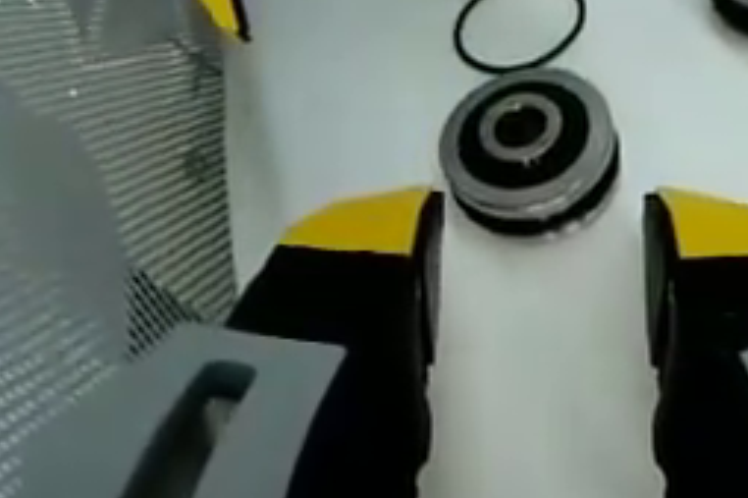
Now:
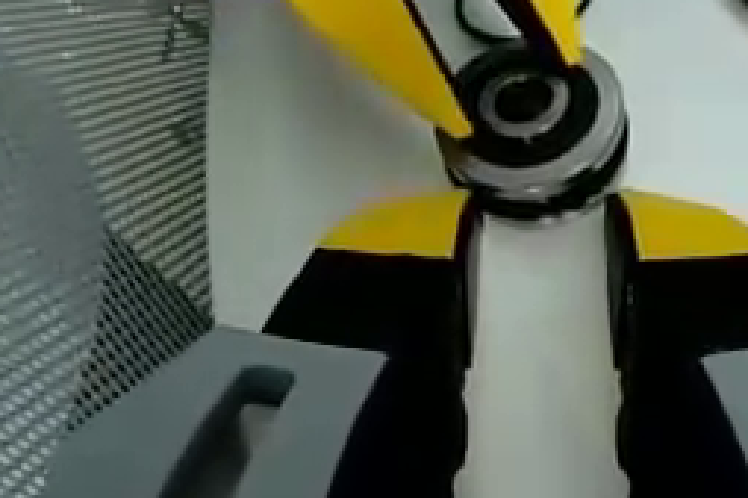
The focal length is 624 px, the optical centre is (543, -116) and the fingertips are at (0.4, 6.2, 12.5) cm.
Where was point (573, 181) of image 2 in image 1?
[570, 199]
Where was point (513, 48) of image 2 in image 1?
[511, 78]
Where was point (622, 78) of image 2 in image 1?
[610, 102]
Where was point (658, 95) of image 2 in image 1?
[647, 115]
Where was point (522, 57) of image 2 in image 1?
[518, 86]
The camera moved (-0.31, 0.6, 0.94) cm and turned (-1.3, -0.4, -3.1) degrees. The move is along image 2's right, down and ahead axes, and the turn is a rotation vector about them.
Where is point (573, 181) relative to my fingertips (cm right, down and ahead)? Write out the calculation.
In image 1: (570, 199)
Lens distortion: too large to triangulate
Depth ~ 11.5 cm
Right of the camera ~ 0.6 cm
Down from the camera ~ 5.9 cm
From the fingertips = (right, down, depth) - fingertips = (0.6, 5.9, 11.5) - (0.4, 6.2, 12.5) = (0.2, -0.3, -1.0) cm
Between the fingers? yes
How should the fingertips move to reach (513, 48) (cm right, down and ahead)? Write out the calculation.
In image 1: (511, 78)
Lens distortion: too large to triangulate
Depth ~ 14.2 cm
Right of the camera = (x - centre x) * depth / focal length = (513 - 543) * 14.2 / 624 = -0.7 cm
Down from the camera = (y - centre y) * depth / focal length = (48 - (-116)) * 14.2 / 624 = 3.7 cm
From the fingertips = (right, down, depth) - fingertips = (-0.7, 3.7, 14.2) - (0.4, 6.2, 12.5) = (-1.1, -2.5, 1.7) cm
Between the fingers? no
